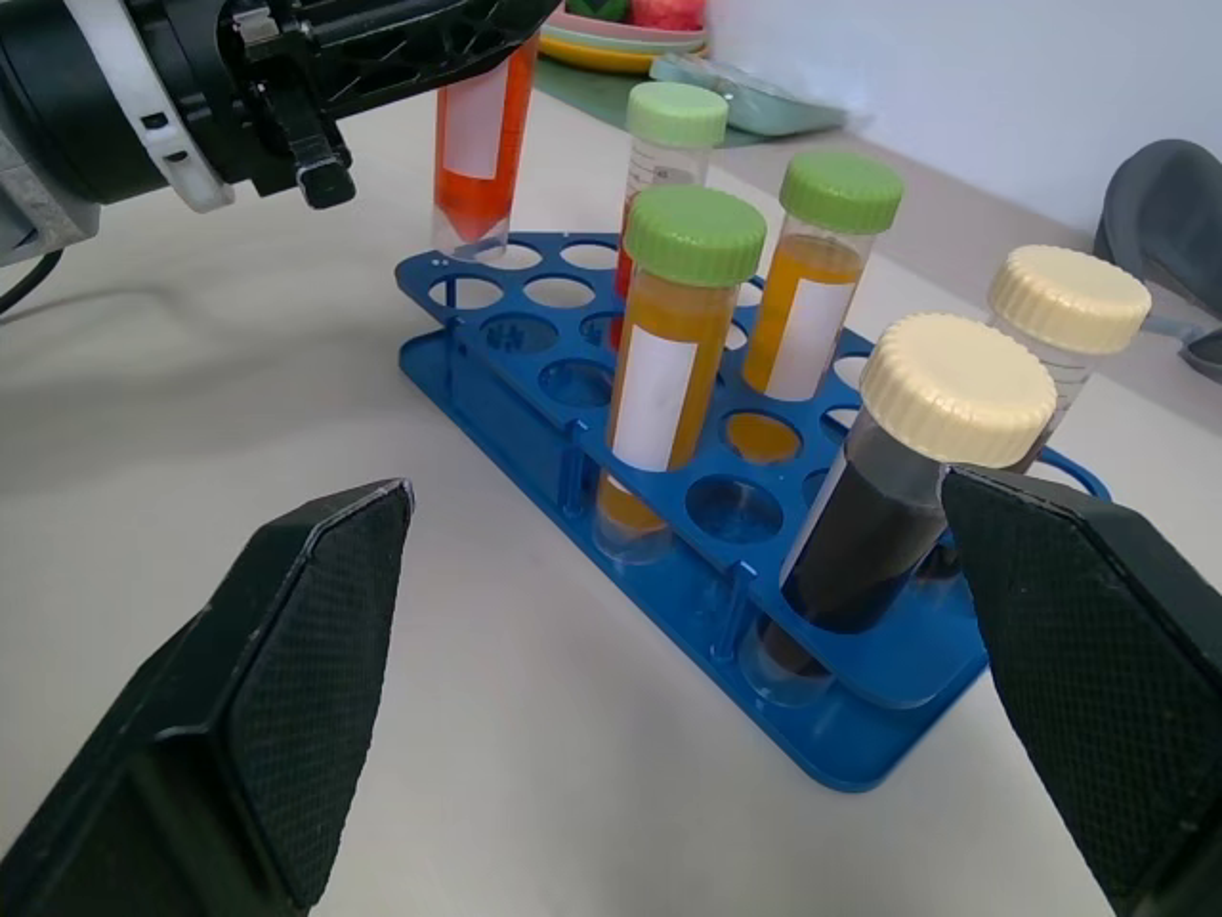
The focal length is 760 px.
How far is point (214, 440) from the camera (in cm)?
26.6
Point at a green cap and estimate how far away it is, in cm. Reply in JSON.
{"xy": [697, 237], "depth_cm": 17.7}
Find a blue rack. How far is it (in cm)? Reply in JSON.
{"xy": [520, 371], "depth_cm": 24.9}
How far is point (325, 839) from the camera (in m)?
0.072
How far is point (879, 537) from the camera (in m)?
0.163
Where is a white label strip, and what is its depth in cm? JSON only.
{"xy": [659, 363], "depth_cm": 20.0}
